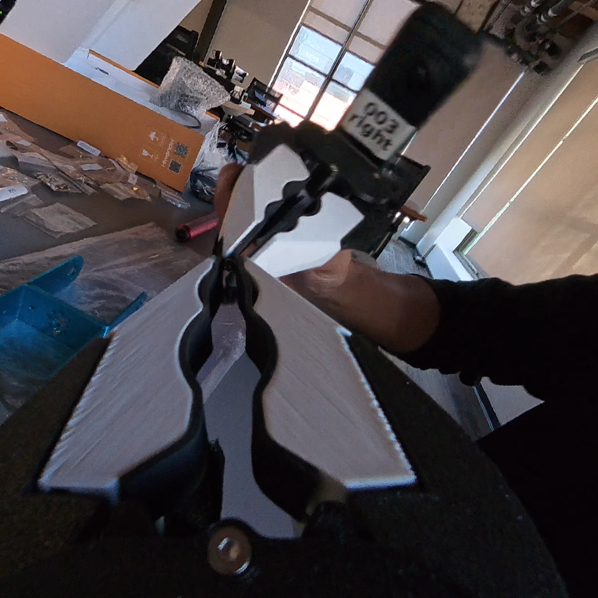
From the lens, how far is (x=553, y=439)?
1.162 ft

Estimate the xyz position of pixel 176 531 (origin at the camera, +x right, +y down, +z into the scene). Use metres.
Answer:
(-0.058, 0.107, 0.173)

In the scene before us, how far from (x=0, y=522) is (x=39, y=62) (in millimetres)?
591

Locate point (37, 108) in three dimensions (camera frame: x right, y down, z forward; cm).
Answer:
(-35.3, -25.6, 47.0)

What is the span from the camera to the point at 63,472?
5.9cm

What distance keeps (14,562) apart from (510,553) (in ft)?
0.226

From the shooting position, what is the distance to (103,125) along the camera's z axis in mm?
493

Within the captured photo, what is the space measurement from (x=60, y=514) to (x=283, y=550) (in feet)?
0.110

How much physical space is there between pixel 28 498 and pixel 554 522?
0.361m

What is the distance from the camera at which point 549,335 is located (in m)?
0.414

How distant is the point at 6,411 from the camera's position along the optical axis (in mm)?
167

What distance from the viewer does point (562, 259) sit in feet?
10.478

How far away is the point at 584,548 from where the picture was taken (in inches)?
11.47

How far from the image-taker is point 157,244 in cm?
38.5

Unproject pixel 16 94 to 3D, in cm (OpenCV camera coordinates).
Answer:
(-37.5, -27.2, 45.8)

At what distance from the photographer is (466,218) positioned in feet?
17.495
